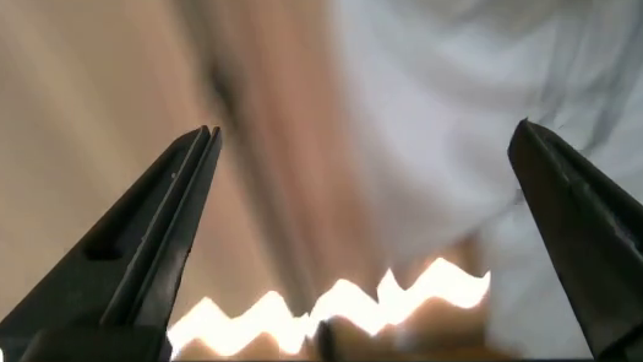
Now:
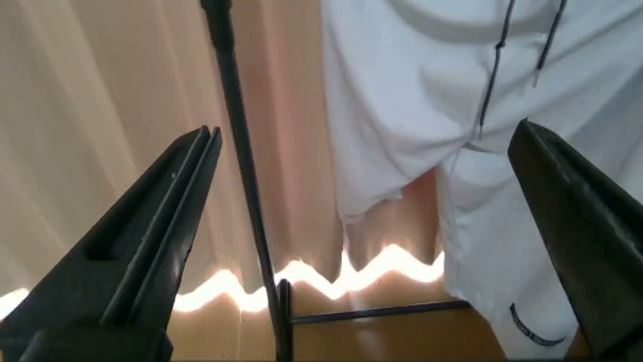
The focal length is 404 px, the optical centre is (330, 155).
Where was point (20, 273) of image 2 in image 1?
hidden
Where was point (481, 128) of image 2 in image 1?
hidden
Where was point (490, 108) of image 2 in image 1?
hidden
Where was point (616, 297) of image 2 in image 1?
on the gripper
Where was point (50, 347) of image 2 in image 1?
on the gripper
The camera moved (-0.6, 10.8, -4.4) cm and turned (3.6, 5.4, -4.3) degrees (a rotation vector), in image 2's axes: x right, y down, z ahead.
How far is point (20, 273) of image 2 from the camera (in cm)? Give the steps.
In image 1: hidden, so can't triangulate
Depth ≈ 100.9 cm
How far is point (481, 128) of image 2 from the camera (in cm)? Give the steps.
In image 1: hidden, so can't triangulate
Depth ≈ 47.7 cm
